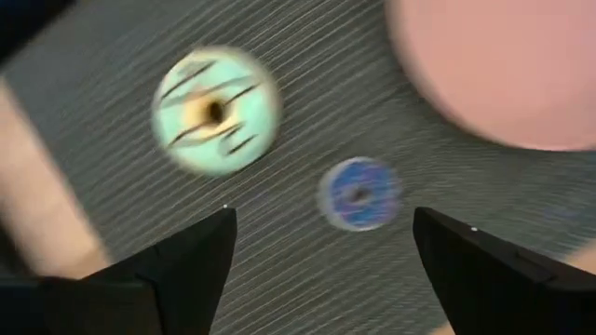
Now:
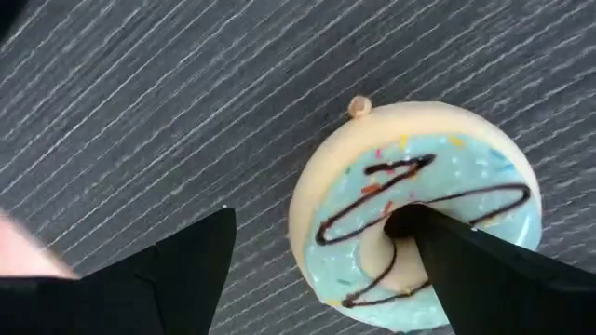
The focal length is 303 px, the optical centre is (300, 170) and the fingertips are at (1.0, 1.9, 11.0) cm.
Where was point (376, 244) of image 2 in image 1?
[194, 113]
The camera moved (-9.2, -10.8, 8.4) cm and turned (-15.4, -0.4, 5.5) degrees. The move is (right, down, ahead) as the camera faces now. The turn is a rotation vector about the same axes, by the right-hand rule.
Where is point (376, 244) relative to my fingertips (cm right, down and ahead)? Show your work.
Match in image 1: (194, 113)
Lens distortion: small
Corrected for the turn = (194, 113) rotated by (15.4, 0.4, -5.5) degrees = (178, 34)
Parallax in y = 34 - 244 = -210 px
Pixels from centre = 34 - 170 = -136 px
Depth = (focal length · move down - pixels from centre · move ahead) / parallax = (303 · (-10.8) - (-136) · 8.4) / (-210) = (-3272.4 - (-1142.4)) / (-210) = -2130 / (-210) = 10.1 cm
Right of the camera = (x - centre x) · depth / focal length = (376 - 300) · 10.1 / 303 = 2.5 cm
Down from the camera = (y - centre y) · depth / focal length = (244 - 170) · 10.1 / 303 = 2.5 cm
Offset = (right, down, depth) - fingertips = (2.5, 2.5, 10.1) - (1.0, 1.9, 11.0) = (1.5, 0.6, -0.9) cm
Between the fingers? yes
